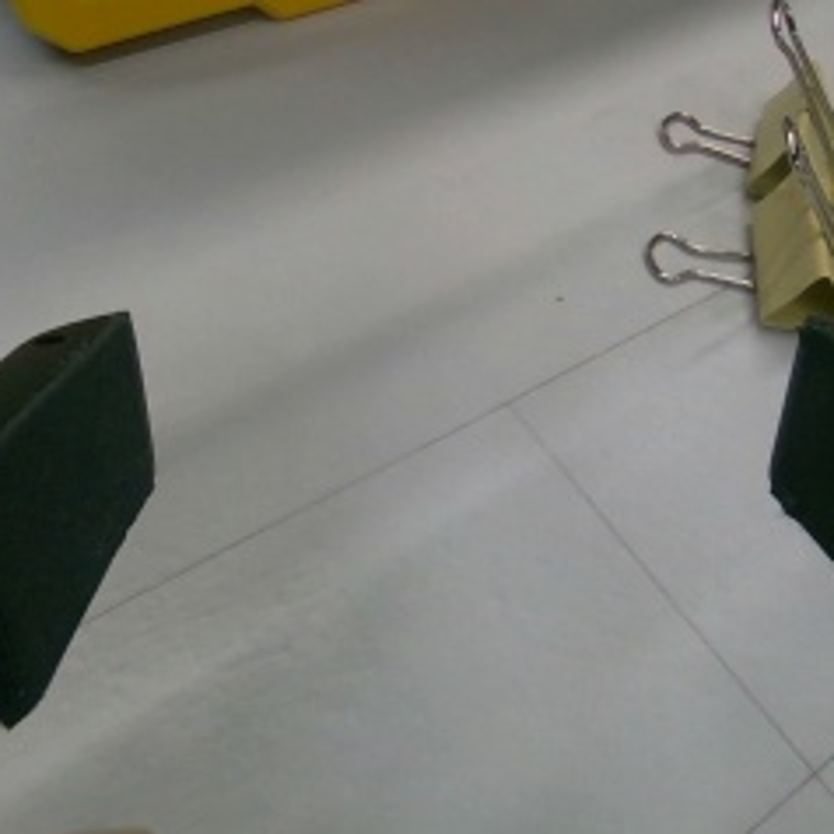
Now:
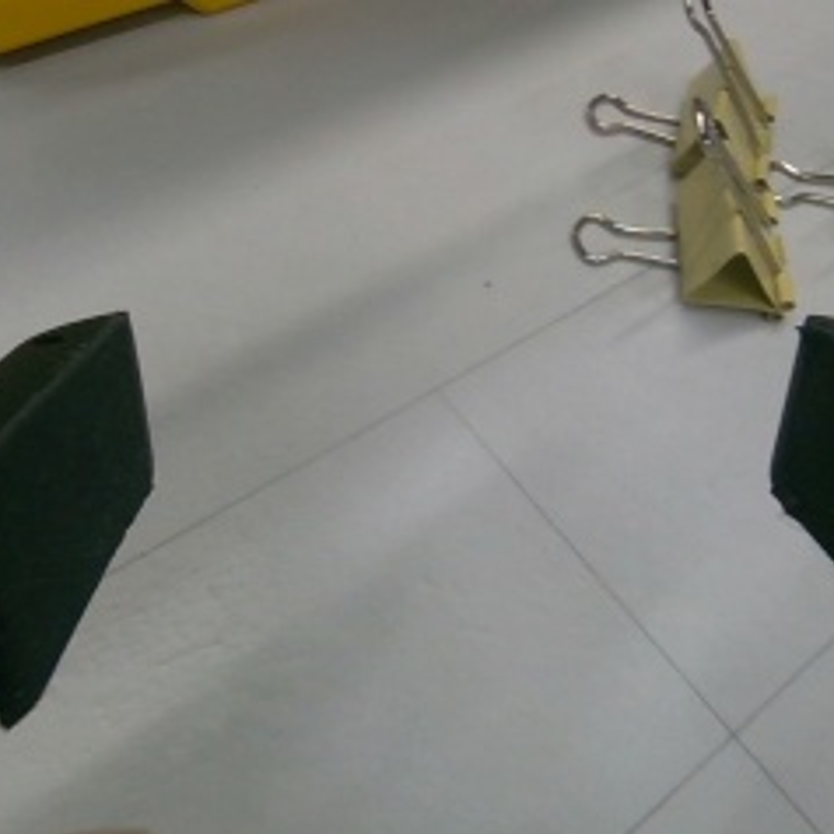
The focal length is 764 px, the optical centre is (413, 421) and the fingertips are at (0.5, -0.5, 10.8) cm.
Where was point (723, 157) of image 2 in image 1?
[809, 177]
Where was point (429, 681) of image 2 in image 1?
[499, 699]
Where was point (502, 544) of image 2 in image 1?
[575, 563]
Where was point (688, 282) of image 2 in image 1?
[765, 304]
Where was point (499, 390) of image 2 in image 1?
[571, 406]
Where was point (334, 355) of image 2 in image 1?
[404, 364]
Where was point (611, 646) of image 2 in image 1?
[686, 672]
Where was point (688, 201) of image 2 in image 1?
[766, 222]
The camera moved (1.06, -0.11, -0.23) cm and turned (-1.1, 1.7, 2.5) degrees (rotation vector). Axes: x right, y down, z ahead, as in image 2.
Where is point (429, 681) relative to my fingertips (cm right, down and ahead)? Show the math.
Match in image 1: (499, 699)
Lens distortion: small
Corrected for the turn = (499, 699) rotated by (1.1, -1.7, -2.5) degrees = (487, 678)
Disparity in x = 487 - 429 = 58 px
Pixels from centre = 487 - 413 = 74 px
Depth = (focal length * move right - pixels from centre * move ahead) / disparity = (764 * 1.06 - 74 * (-0.23)) / 58 = (809.84 - (-17.02)) / 58 = 826.86 / 58 = 14.3 cm
Right of the camera = (x - centre x) * depth / focal length = (429 - 413) * 14.3 / 764 = 0.3 cm
Down from the camera = (y - centre y) * depth / focal length = (681 - 421) * 14.3 / 764 = 4.9 cm
Offset = (right, down, depth) - fingertips = (0.3, 4.9, 14.3) - (0.5, -0.5, 10.8) = (-0.2, 5.4, 3.5) cm
Is that point where the fingertips would close? no
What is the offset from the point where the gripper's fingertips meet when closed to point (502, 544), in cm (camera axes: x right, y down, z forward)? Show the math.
Match in image 1: (575, 563)
Lens distortion: small
Corrected for the turn = (575, 563) rotated by (1.1, -1.7, -2.5) degrees = (557, 540)
Disparity in x = 557 - 502 = 55 px
Pixels from centre = 557 - 413 = 144 px
Depth = (focal length * move right - pixels from centre * move ahead) / disparity = (764 * 1.06 - 144 * (-0.23)) / 55 = (809.84 - (-33.12)) / 55 = 842.96 / 55 = 15.3 cm
Right of the camera = (x - centre x) * depth / focal length = (502 - 413) * 15.3 / 764 = 1.8 cm
Down from the camera = (y - centre y) * depth / focal length = (544 - 421) * 15.3 / 764 = 2.5 cm
Offset = (right, down, depth) - fingertips = (1.8, 2.5, 15.3) - (0.5, -0.5, 10.8) = (1.3, 3.0, 4.5) cm
Is that point where the fingertips would close? no
